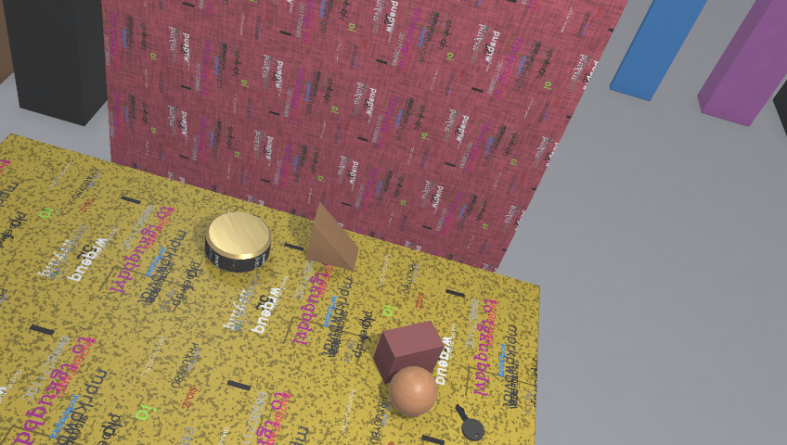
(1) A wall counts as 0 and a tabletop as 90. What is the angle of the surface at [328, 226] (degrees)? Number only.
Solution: 44
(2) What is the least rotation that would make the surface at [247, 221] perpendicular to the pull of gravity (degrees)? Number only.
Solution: 0
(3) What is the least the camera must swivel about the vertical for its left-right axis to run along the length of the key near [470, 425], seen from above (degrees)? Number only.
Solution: 41
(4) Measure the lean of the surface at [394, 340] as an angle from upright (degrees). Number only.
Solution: 90
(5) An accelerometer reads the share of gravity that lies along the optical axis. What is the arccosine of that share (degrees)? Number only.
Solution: 47
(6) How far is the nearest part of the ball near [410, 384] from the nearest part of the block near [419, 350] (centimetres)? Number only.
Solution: 0.4
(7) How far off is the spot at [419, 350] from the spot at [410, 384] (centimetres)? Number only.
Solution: 4.7
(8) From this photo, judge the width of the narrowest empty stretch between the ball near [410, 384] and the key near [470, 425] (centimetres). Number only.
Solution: 3.6
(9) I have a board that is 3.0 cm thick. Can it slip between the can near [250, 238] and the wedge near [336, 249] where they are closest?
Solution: Yes.
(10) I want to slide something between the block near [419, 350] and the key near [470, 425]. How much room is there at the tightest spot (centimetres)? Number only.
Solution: 5.2
